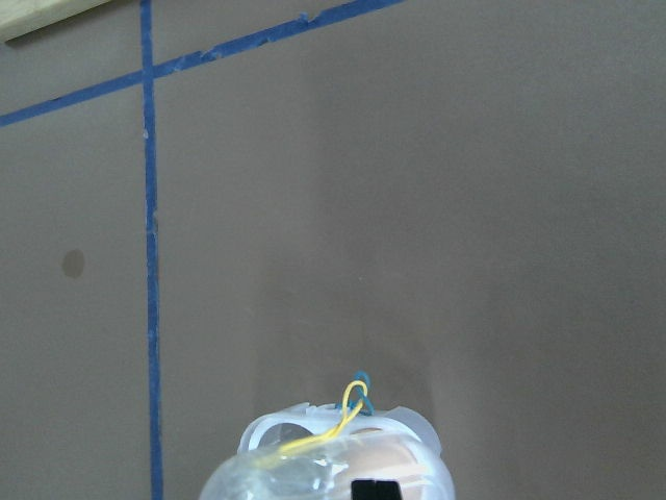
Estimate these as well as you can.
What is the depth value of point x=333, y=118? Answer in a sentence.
Point x=333, y=118 is at a depth of 29.0 centimeters.
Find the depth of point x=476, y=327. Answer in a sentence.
The distance between the lens and point x=476, y=327 is 25.1 centimeters.
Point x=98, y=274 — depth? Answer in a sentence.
Looking through the camera, point x=98, y=274 is about 35.5 centimeters away.
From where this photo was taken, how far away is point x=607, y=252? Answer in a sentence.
Point x=607, y=252 is at a depth of 23.0 centimeters.
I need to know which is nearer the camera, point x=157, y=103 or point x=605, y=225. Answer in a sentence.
In this photo, of point x=157, y=103 and point x=605, y=225, the one closer to the camera is point x=605, y=225.
